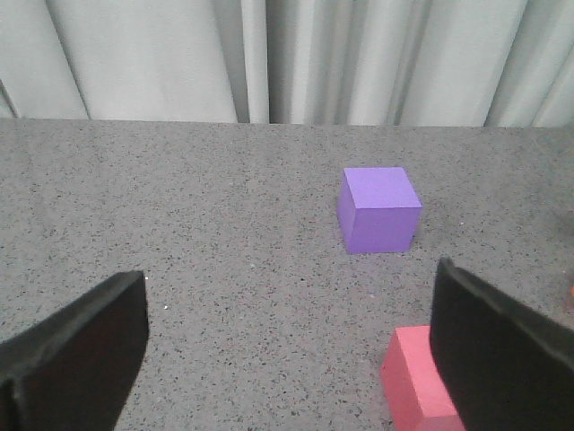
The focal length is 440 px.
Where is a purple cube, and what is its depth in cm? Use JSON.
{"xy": [379, 208], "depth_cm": 39.2}
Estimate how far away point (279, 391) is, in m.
0.322
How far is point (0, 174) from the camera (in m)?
0.499
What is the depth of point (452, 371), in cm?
9.6
